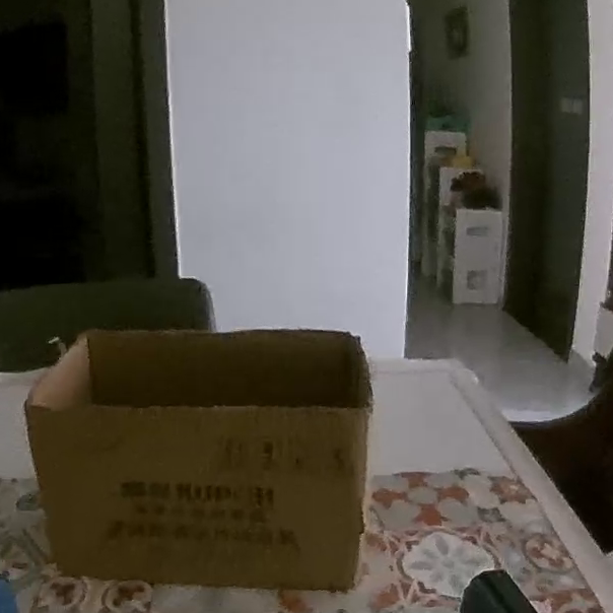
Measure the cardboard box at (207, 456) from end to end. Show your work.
True size ≈ 22.3 cm
Endpoints: (31, 452), (365, 461)
Size in pixels = sqrt((365 - 31)^2 + (461 - 452)^2) = 334 px
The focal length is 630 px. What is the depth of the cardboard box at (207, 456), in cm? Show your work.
Distance from the camera = focal length * true size / size in pixels = 630 * 22.3 / 334 = 42.1 cm
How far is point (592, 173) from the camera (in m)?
2.290
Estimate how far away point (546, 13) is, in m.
2.525
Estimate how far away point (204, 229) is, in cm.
152.4
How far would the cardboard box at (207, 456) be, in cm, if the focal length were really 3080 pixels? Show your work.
Distance from the camera = focal length * true size / size in pixels = 3080 * 22.3 / 334 = 205.6 cm
